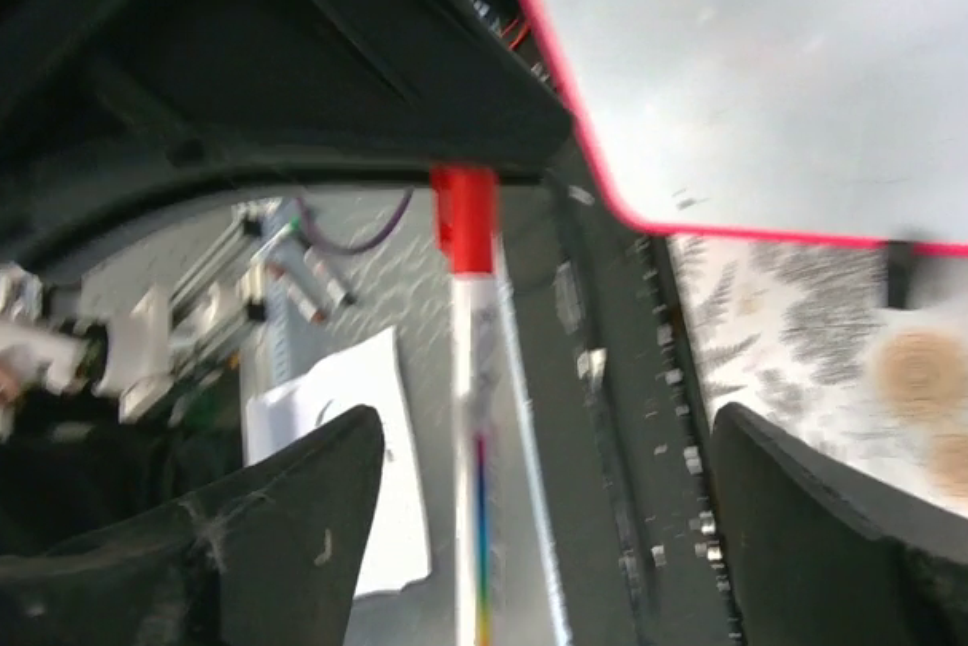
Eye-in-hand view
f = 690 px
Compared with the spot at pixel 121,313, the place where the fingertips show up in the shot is lower.
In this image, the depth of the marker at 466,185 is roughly 15.7 centimetres.
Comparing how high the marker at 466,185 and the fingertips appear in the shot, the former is higher.
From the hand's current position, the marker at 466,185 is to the left.
